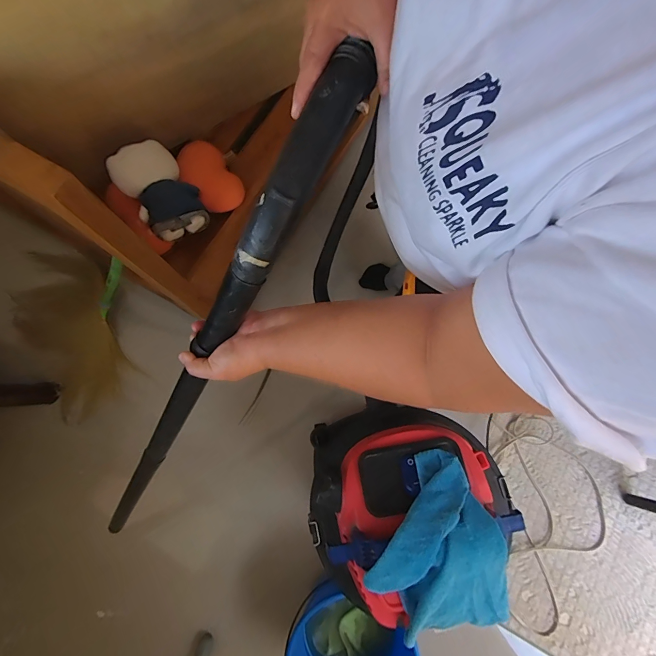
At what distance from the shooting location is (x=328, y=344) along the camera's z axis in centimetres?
29.6

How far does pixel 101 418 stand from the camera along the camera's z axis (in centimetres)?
111.2

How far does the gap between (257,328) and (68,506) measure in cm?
103.4

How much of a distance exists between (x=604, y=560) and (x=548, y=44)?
1.222 meters

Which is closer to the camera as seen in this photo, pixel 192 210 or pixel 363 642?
pixel 192 210

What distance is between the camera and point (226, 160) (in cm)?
84.0

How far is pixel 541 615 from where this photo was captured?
0.905m

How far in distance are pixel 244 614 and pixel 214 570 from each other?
15.5 centimetres

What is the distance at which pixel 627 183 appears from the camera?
0.395ft

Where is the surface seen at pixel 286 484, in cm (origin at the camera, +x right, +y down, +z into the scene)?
(-15.0, 56.7, 130.9)

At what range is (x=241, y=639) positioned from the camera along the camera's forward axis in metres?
0.910

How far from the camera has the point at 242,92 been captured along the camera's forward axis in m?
0.857

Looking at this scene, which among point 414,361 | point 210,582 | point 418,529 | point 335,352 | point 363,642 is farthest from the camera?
point 210,582

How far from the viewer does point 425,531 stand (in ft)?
1.434

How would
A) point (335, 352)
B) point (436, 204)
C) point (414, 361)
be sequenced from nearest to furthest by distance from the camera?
point (436, 204) → point (414, 361) → point (335, 352)

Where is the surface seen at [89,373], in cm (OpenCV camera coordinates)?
(-72.6, 14.0, 110.4)

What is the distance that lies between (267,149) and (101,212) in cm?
47.6

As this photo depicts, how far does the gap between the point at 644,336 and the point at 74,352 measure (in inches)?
50.68

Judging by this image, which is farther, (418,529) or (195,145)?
(195,145)

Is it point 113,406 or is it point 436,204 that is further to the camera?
point 113,406

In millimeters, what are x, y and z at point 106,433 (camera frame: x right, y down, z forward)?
(-680, 323, 1111)

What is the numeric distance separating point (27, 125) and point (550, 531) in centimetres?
148.5

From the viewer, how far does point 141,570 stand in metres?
0.991
